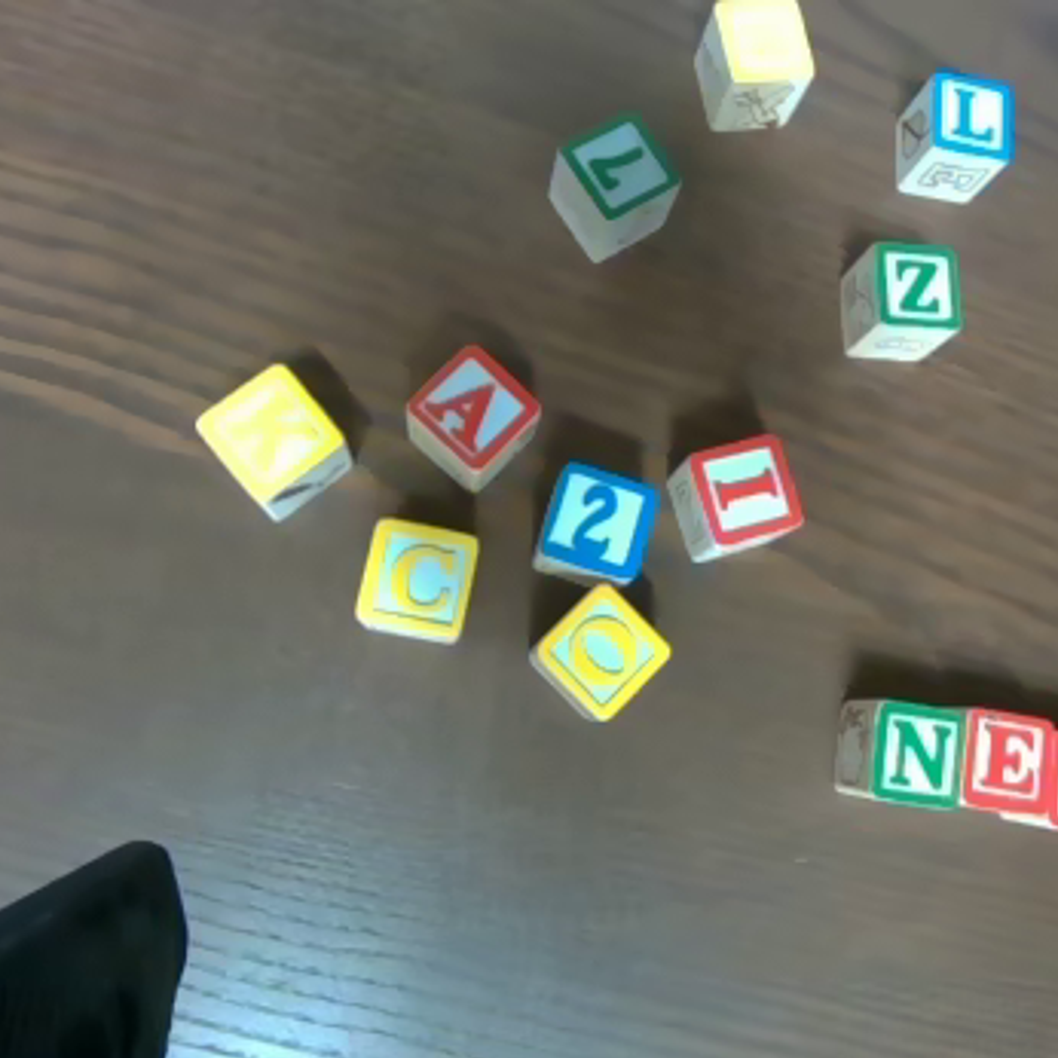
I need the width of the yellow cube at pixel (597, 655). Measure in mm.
32
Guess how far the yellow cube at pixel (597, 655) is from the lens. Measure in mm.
289
